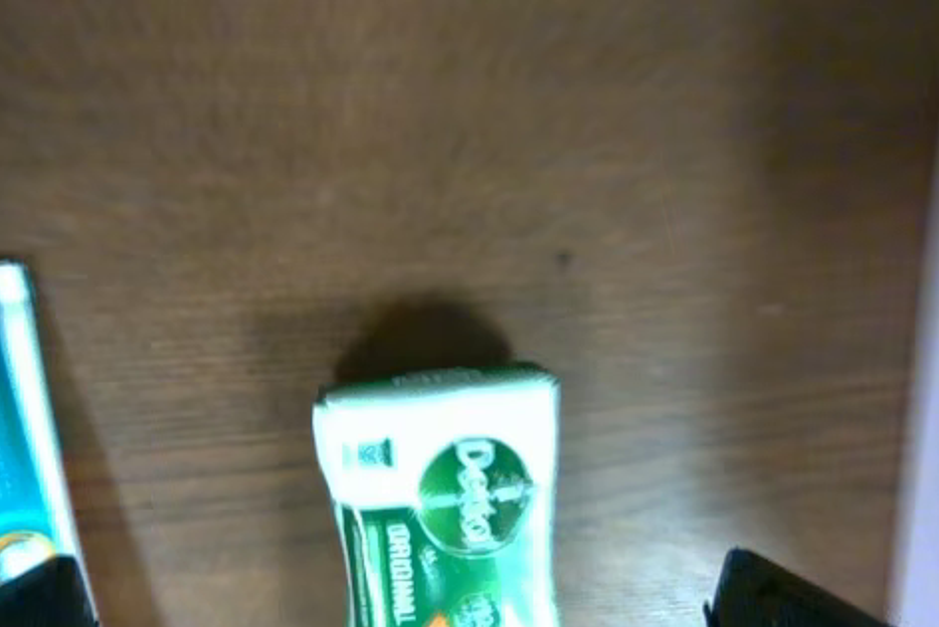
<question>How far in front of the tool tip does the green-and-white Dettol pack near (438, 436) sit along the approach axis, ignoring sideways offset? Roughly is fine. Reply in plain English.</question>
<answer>Something like 2 in.</answer>
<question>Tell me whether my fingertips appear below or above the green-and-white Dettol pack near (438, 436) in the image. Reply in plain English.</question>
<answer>In the image, the fingertips are below the green-and-white Dettol pack near (438, 436).</answer>
